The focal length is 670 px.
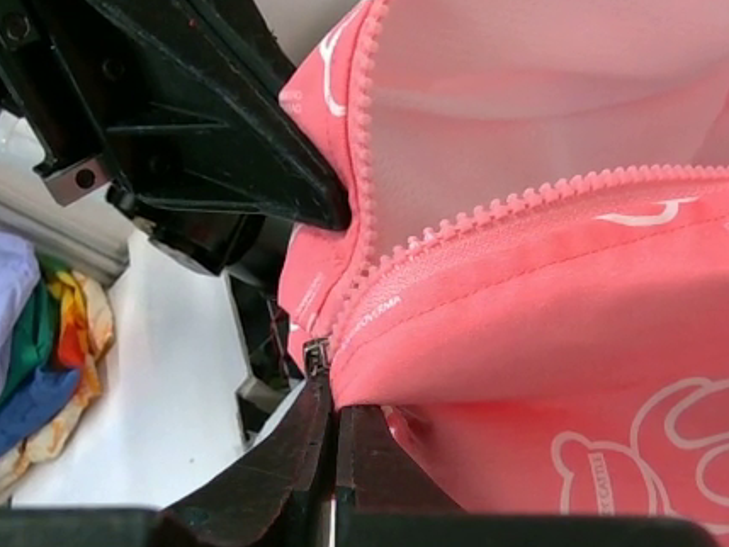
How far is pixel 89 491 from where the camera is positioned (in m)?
0.614

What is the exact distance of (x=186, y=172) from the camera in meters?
0.199

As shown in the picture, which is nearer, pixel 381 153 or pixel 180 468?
pixel 381 153

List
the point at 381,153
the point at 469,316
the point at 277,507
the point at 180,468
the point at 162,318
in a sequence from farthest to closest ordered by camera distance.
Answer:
the point at 162,318
the point at 180,468
the point at 381,153
the point at 469,316
the point at 277,507

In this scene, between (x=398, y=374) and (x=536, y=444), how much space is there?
1.58 inches

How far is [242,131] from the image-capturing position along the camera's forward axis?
163 millimetres

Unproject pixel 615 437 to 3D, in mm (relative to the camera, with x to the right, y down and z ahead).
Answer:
(55, 36, 144)

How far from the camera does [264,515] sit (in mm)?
72

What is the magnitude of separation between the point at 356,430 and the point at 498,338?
0.107 ft

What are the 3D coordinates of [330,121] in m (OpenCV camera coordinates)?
(-0.008, -0.034, 0.152)

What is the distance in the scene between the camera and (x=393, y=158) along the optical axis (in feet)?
0.515

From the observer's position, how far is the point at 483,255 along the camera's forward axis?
0.406 feet

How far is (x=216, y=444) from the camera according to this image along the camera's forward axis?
0.507m

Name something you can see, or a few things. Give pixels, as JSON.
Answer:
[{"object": "small metal zipper slider", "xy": [316, 357]}]

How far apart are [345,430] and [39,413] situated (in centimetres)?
65.1

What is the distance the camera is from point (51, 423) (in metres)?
0.677

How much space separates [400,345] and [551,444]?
0.045 metres

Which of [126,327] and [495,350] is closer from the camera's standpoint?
[495,350]
